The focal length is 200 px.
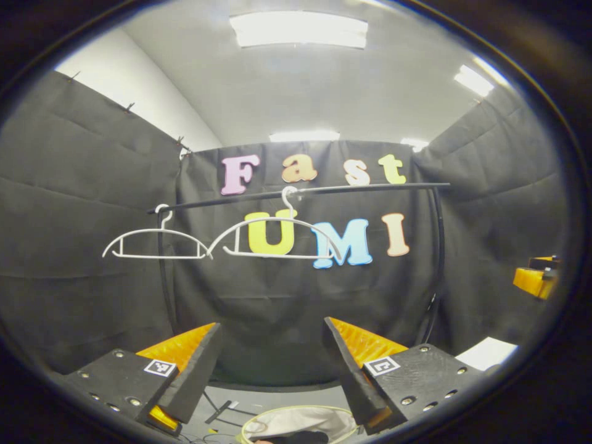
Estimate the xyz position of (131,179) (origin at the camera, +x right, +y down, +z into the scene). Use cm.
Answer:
(-99.5, -30.6, 87.6)

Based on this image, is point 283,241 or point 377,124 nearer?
point 283,241

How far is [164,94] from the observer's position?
1512 millimetres

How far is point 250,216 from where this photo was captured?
1242mm

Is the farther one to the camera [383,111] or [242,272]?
[383,111]

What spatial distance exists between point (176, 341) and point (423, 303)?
136.9 centimetres

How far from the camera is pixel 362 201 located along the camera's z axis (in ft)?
3.917

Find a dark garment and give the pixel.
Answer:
(301,436)

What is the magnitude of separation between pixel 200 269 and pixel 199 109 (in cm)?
269.5

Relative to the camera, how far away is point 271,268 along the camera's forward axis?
111.6cm

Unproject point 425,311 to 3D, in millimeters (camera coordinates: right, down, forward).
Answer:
(889, 655, 983)

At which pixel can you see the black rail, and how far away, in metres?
[308, 190], 0.542 metres

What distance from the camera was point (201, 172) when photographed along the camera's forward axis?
53.68 inches

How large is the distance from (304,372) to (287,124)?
3348 millimetres

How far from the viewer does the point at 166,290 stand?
58.8cm

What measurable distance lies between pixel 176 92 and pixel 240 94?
35.39 inches

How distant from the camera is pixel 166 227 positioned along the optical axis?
3.670 feet

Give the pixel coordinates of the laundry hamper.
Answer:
(301, 408)

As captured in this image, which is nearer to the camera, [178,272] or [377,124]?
[178,272]

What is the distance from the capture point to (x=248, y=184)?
1.335 meters
